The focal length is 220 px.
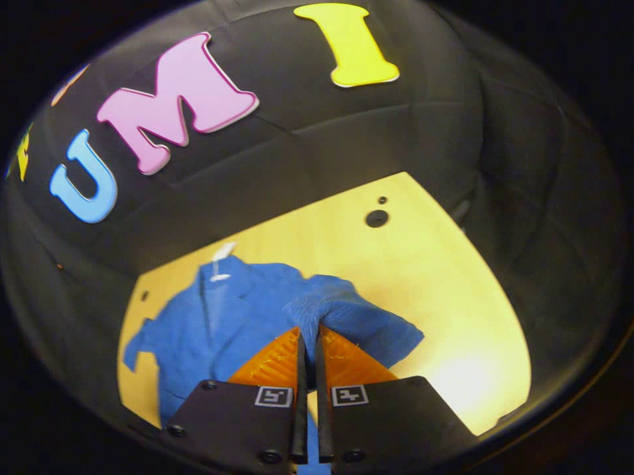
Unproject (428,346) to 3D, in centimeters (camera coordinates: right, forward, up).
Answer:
(15.3, 22.2, -16.4)

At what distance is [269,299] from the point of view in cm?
36.9

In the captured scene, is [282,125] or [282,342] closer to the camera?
[282,342]

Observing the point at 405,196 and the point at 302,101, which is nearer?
the point at 302,101

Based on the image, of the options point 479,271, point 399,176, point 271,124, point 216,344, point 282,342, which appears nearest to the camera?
point 282,342

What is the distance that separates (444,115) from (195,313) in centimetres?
86.6

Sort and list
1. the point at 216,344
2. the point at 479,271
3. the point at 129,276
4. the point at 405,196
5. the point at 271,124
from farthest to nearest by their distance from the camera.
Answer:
the point at 129,276 > the point at 405,196 > the point at 271,124 > the point at 216,344 > the point at 479,271

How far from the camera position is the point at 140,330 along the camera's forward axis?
44.1 cm

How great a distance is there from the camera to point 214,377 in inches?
10.80

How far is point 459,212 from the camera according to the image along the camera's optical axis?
2.329ft

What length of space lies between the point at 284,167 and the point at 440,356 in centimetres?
52.2

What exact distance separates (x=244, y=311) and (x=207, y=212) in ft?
1.107

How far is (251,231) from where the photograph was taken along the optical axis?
595 mm

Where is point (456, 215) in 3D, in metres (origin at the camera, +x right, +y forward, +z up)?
(0.567, 0.721, 0.105)

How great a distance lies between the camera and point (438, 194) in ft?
2.072

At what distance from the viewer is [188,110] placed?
30.8 centimetres

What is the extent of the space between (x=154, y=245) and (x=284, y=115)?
62.5cm

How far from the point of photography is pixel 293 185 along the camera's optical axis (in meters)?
0.528

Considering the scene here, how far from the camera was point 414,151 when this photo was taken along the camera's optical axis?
494mm

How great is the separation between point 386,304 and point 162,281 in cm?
73.1

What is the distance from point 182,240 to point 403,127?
75.3 centimetres

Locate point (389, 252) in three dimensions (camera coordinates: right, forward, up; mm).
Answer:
(133, 374, -30)

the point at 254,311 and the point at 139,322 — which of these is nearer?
the point at 254,311
